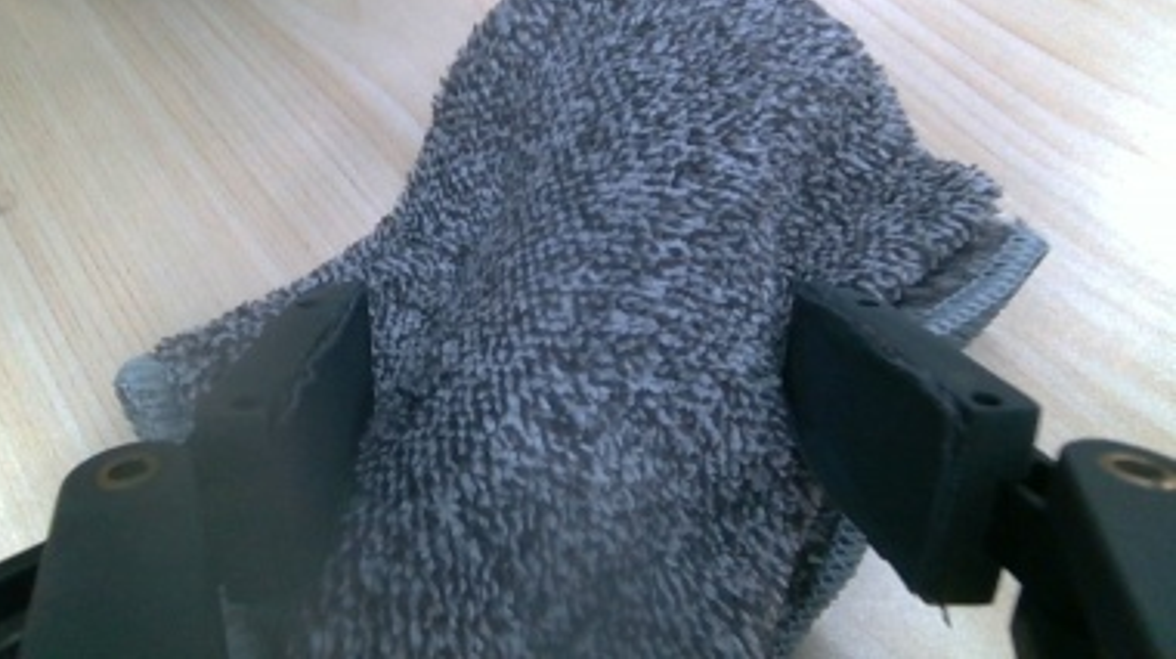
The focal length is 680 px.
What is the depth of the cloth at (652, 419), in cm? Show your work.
Actual span ~ 8.7 cm
Edge pixels: (408, 184), (834, 594)
Span in the image = sqrt((834 - 408)**2 + (594 - 184)**2) = 591 px
Distance from the camera = focal length * actual span / span in the image = 680 * 8.7 / 591 = 10.0 cm
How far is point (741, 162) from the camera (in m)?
0.09
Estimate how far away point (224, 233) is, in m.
0.14
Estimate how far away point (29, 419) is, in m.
0.12
